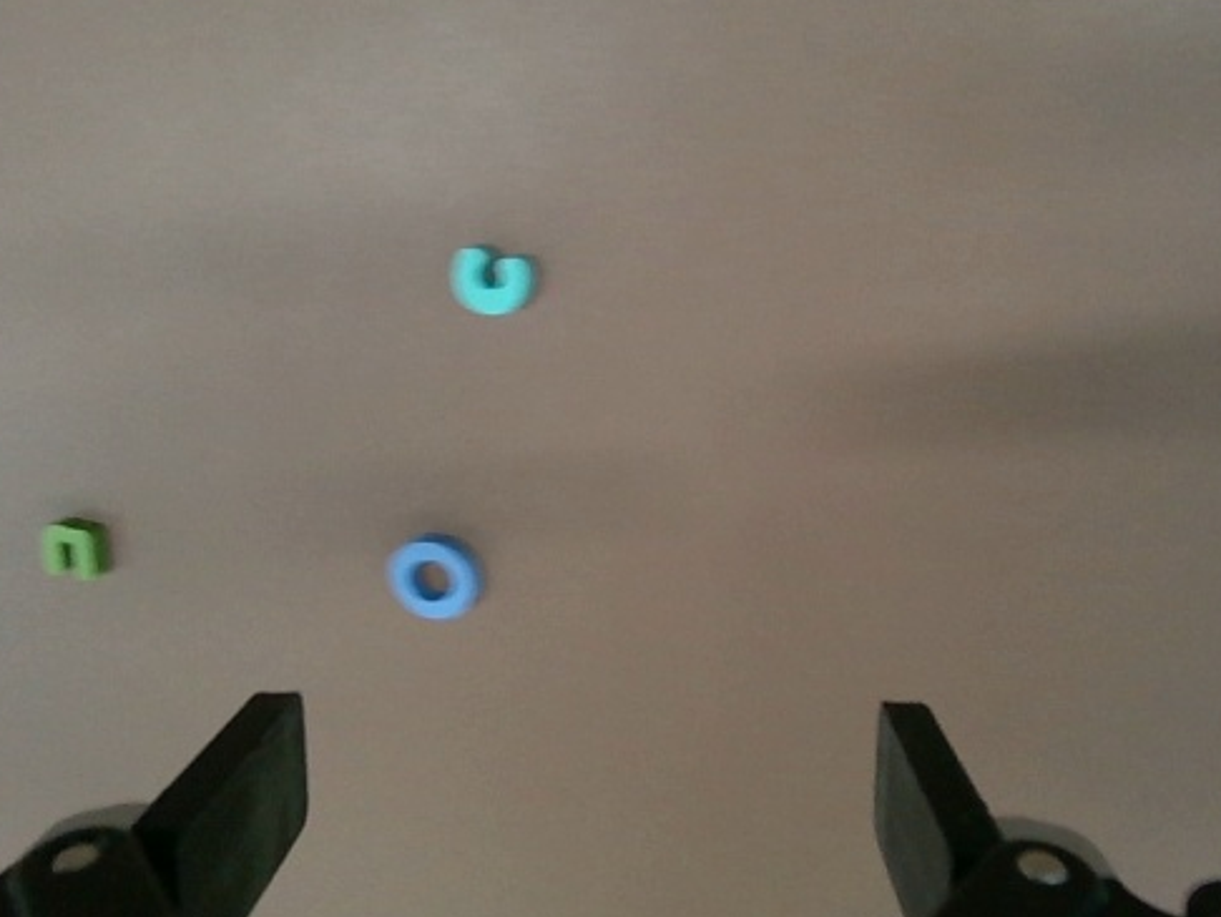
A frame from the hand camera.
Compare the teal letter at pixel (491, 282) with the small green letter at pixel (76, 548): which one is closer to the camera?
the teal letter
Across, is the teal letter at pixel (491, 282) bigger than 70 mm? (yes/no)
no
The small green letter at pixel (76, 548) to the teal letter at pixel (491, 282), how far?
approximately 219 mm
